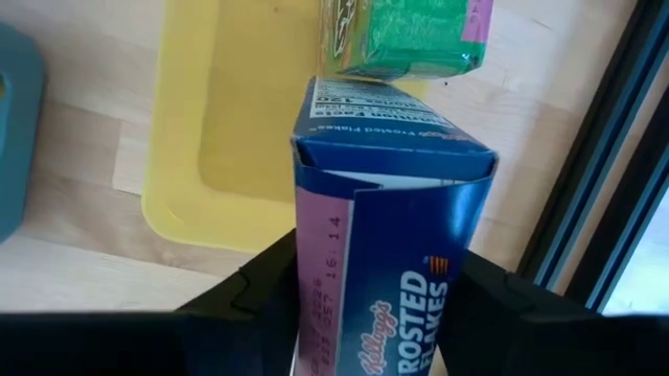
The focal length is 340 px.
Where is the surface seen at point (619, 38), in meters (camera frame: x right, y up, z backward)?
(0.207, 0.107, -0.244)

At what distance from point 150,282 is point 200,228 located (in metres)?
0.056

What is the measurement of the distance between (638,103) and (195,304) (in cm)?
30.8

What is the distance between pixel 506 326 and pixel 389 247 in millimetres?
25

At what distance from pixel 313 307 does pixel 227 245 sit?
0.183 m

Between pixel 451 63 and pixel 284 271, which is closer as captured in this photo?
pixel 284 271

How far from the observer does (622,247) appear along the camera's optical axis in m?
0.267

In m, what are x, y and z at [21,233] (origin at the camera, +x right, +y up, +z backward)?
(-0.208, -0.032, -0.225)

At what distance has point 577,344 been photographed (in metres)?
0.046

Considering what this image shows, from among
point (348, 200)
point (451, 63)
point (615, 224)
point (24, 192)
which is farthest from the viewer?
point (615, 224)

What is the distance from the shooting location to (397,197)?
2.50 inches

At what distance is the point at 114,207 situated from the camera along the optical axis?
228 millimetres

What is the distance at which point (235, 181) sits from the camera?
0.234 metres

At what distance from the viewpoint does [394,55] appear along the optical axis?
9.8 cm

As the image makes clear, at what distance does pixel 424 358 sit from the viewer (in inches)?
3.09

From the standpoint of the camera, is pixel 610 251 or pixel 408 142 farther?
pixel 610 251

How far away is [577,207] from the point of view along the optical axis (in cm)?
25.2
